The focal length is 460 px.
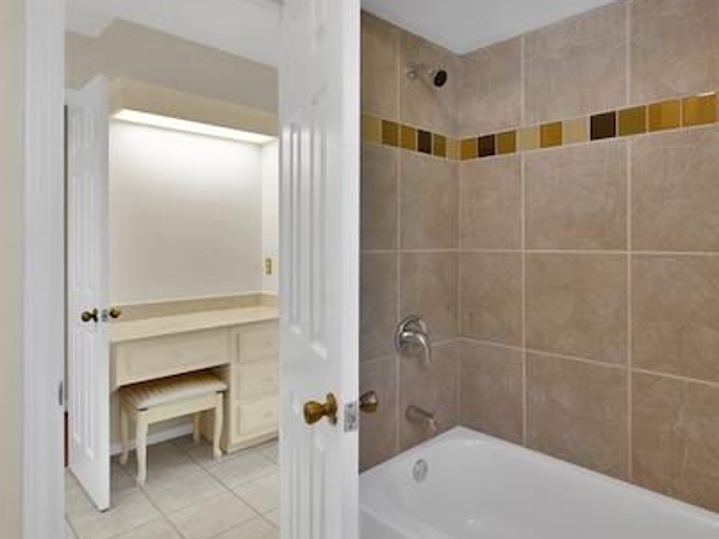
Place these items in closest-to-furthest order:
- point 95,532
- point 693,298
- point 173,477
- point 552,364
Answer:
point 693,298 < point 552,364 < point 95,532 < point 173,477

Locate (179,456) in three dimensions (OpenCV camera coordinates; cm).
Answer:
(-103, 108, 288)

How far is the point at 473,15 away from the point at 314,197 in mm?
1102

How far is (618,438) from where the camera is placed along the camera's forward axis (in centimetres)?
157

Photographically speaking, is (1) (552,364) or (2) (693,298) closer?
(2) (693,298)

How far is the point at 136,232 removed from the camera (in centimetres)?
300

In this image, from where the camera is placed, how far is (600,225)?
1563 mm

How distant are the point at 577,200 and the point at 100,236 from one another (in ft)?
7.02

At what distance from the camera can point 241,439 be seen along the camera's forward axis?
287 centimetres

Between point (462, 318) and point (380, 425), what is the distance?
590mm

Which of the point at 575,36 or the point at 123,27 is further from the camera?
the point at 123,27

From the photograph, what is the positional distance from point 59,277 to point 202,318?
202 cm

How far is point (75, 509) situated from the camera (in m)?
2.34

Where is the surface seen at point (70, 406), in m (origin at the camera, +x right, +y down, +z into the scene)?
(-1.49, 0.70, 2.62)

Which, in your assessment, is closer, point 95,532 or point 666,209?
point 666,209

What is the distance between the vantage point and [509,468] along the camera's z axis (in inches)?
71.5

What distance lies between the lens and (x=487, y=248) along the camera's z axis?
1920 mm

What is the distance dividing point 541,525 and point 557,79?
168 centimetres

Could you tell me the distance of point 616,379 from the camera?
156 centimetres

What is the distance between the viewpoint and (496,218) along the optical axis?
1876 mm

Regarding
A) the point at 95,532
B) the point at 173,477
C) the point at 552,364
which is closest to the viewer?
the point at 552,364

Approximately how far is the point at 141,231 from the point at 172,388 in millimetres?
1010

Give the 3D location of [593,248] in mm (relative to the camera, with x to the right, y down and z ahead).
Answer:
(858, -77, 1587)
